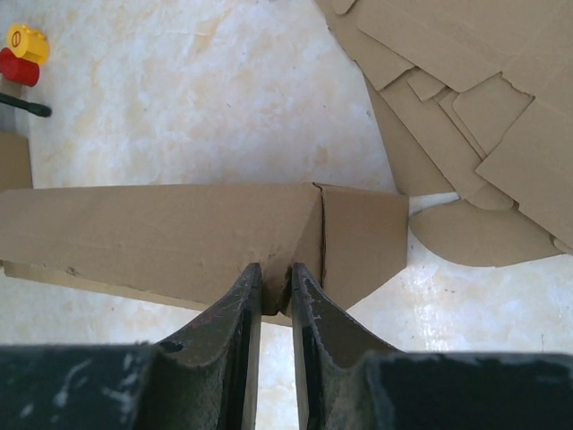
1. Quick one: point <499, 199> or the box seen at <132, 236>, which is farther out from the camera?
Looks like point <499, 199>.
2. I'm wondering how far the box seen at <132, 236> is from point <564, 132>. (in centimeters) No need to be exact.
Best guess: 28 centimeters.
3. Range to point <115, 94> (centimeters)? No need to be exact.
Roughly 51 centimeters from the viewpoint.
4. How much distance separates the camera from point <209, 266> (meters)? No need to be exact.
0.17 meters or so.
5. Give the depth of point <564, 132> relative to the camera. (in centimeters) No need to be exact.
26 centimeters from the camera.
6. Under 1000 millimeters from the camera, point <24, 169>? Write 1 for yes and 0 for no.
1
